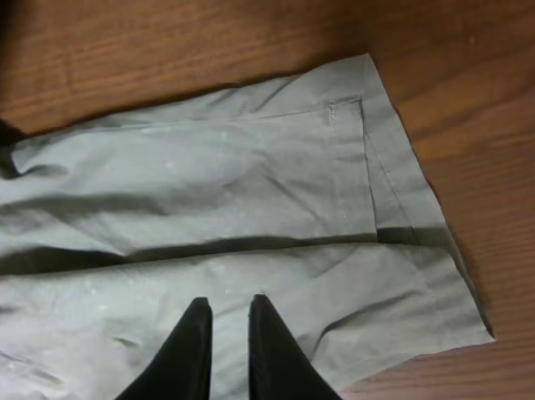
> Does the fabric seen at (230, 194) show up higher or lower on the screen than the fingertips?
higher
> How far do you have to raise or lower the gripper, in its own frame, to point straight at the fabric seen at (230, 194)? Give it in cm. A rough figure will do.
down by 3
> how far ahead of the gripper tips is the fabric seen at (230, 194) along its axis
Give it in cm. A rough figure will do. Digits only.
15
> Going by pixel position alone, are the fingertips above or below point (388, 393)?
above
